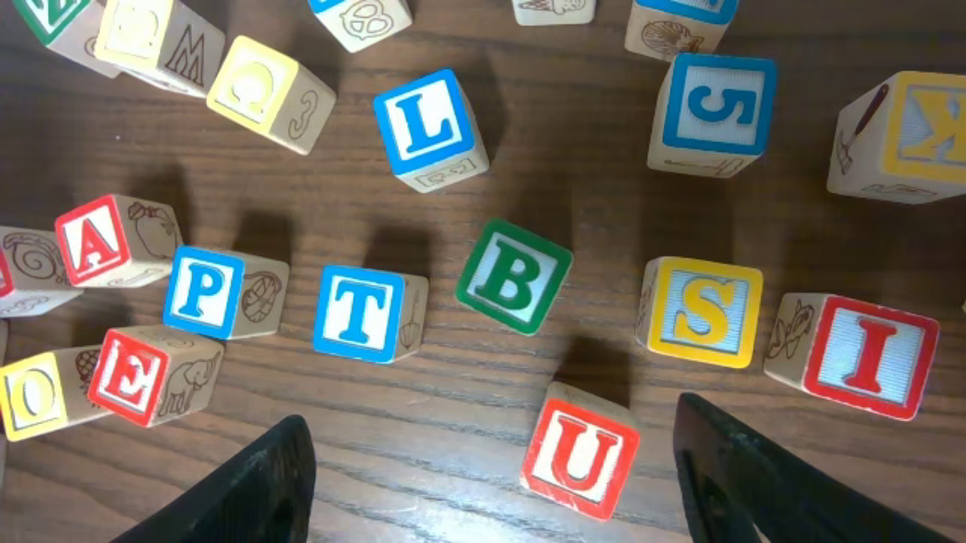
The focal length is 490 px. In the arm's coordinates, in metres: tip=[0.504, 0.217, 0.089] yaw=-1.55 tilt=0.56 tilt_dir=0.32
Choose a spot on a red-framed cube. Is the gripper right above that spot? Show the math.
Red-framed cube: at (118, 234)
Spot straight below the gripper: (523, 387)
Gap right in the picture ~ -0.152 m
Gap up in the picture ~ 0.057 m
Picture right, in the arm's axes = (cos(yaw), sin(yaw)) = (cos(-1.55), sin(-1.55)) = (0.021, -1.000)
Picture up, in the arm's axes = (-sin(yaw), cos(yaw)) = (1.000, 0.021)
Move = gap right * picture right + gap up * picture up = -0.152 * (0.021, -1.000) + 0.057 * (1.000, 0.021) = (0.054, 0.153) m
Target = tip + move = (0.504, 0.217) + (0.054, 0.153) = (0.558, 0.370) m
Length of the move = sqrt(0.054**2 + 0.153**2) = 0.162 m
Lined up (within 0.02 m)? 0.162 >= 0.02, so no
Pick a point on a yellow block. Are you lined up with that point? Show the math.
Yellow block: at (705, 291)
Spot straight below the gripper: (523, 387)
Gap right in the picture ~ 0.058 m
Gap up in the picture ~ 0.035 m
Picture right, in the arm's axes = (cos(yaw), sin(yaw)) = (cos(-1.55), sin(-1.55)) = (0.021, -1.000)
Picture up, in the arm's axes = (-sin(yaw), cos(yaw)) = (1.000, 0.021)
Move = gap right * picture right + gap up * picture up = 0.058 * (0.021, -1.000) + 0.035 * (1.000, 0.021) = (0.036, -0.057) m
Target = tip + move = (0.504, 0.217) + (0.036, -0.057) = (0.540, 0.160) m
Length of the move = sqrt(0.036**2 + (-0.057)**2) = 0.067 m
Lined up (within 0.02 m)? 0.067 >= 0.02, so no
